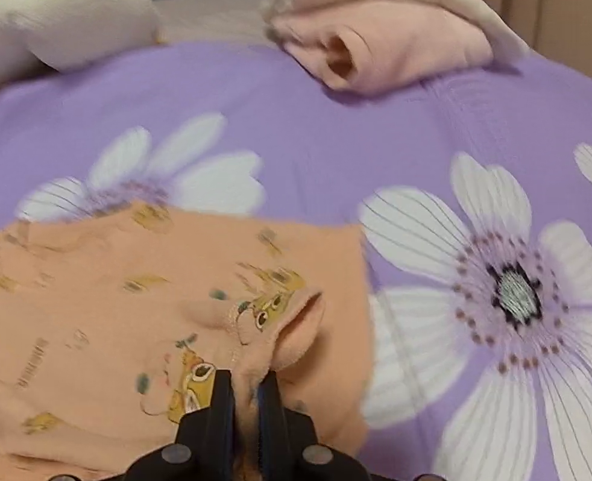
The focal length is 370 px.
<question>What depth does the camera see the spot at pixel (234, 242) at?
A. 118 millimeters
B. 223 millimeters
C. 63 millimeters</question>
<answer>B</answer>
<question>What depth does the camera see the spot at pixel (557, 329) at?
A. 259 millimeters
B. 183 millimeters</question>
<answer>B</answer>
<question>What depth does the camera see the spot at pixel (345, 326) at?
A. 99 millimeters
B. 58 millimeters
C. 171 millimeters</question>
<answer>C</answer>
